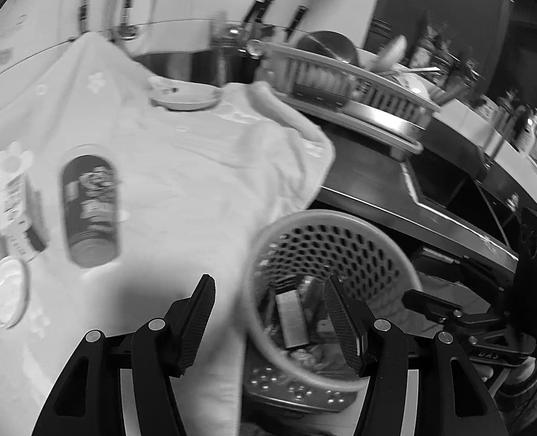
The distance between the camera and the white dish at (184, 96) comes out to 508 mm.
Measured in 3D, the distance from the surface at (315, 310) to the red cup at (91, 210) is 363 mm.
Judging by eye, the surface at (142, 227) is 236 mm from the camera.
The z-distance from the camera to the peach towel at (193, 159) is 329 mm.
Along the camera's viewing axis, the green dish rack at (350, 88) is 416 mm out.
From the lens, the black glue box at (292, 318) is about 356 mm away.
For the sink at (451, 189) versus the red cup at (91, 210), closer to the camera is the red cup.
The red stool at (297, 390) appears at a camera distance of 372 mm.
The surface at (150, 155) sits 324 mm from the camera.
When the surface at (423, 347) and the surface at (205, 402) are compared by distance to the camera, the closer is the surface at (423, 347).
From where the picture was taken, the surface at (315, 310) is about 373 mm away.
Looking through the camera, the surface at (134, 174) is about 289 mm away.
